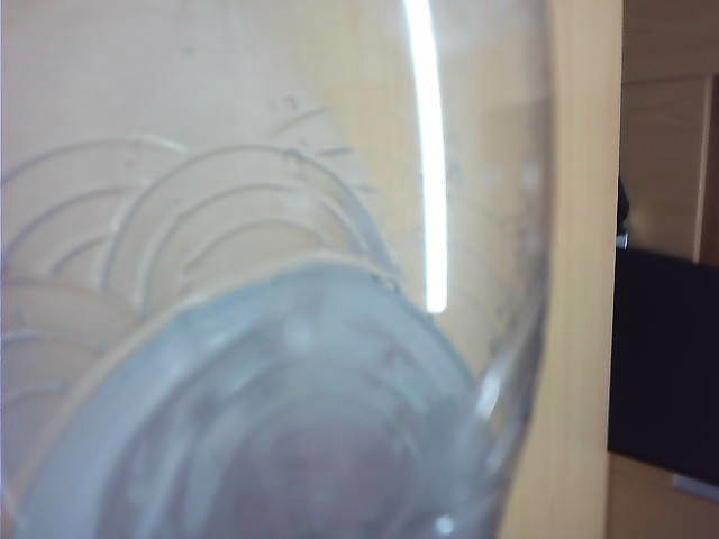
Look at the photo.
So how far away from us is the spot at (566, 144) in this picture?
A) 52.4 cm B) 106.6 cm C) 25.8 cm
A)
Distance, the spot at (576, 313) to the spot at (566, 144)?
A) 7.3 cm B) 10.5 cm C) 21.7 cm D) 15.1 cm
C)
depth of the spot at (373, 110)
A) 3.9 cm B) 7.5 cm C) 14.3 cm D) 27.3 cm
D)
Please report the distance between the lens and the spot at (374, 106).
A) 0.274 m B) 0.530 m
A)
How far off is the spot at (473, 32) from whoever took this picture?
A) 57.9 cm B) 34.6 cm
B)
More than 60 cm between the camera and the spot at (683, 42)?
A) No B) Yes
B)
